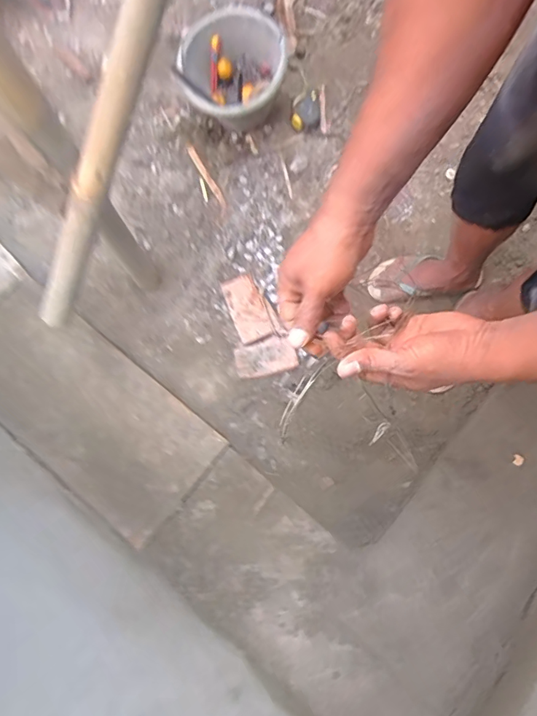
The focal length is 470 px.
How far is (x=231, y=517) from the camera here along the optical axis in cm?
102.2

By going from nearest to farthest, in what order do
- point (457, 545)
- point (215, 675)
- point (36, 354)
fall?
1. point (215, 675)
2. point (457, 545)
3. point (36, 354)

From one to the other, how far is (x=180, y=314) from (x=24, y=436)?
1.481ft

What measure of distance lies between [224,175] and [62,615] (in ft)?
3.368

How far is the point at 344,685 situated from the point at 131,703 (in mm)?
516

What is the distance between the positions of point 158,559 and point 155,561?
13 millimetres

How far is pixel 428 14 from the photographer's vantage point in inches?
12.40

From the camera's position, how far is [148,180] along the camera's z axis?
120.6 cm

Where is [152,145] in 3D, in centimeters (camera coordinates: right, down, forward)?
(-30.1, -55.4, 121.8)

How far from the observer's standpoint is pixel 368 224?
1.402 feet

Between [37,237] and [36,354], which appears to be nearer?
[36,354]

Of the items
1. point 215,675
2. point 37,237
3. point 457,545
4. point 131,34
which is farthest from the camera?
point 37,237

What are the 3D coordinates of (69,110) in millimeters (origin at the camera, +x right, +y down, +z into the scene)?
(-516, -644, 1216)

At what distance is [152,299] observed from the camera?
115.5cm

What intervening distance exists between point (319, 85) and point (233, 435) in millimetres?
950

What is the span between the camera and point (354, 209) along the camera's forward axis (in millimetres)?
403

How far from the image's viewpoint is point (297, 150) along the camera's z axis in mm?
1215

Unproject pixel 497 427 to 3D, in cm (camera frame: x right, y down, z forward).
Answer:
(49.7, 15.1, 101.4)

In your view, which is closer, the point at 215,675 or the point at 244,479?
the point at 215,675

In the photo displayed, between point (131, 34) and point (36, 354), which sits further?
point (36, 354)

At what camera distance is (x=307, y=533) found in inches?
40.16

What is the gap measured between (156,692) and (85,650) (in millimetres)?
122

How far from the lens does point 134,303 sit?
1144 millimetres
